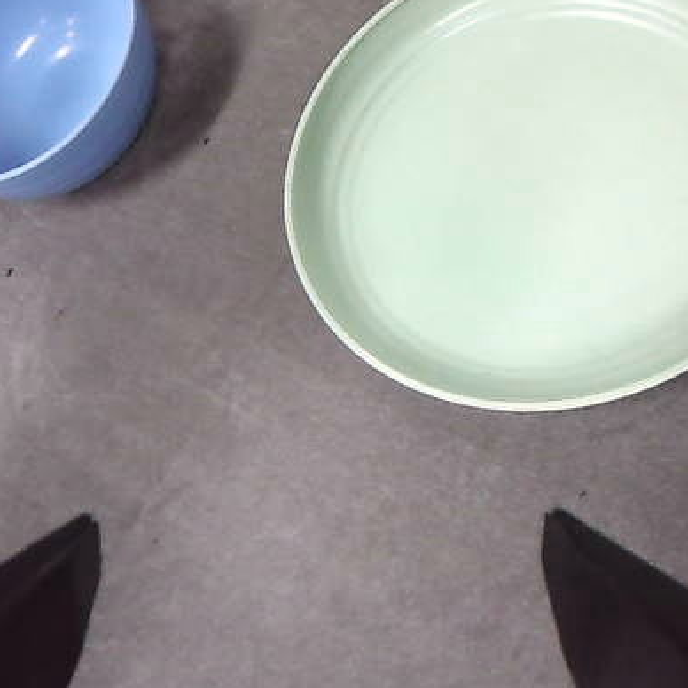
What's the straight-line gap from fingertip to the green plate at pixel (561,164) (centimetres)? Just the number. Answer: 24.7
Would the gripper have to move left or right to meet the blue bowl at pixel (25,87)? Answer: left
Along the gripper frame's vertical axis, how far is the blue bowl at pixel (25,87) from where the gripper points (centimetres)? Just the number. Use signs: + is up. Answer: 4.6
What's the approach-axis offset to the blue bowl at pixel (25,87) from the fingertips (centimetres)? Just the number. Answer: 35.1
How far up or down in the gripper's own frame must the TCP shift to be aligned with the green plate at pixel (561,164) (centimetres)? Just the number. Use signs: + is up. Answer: 2.4
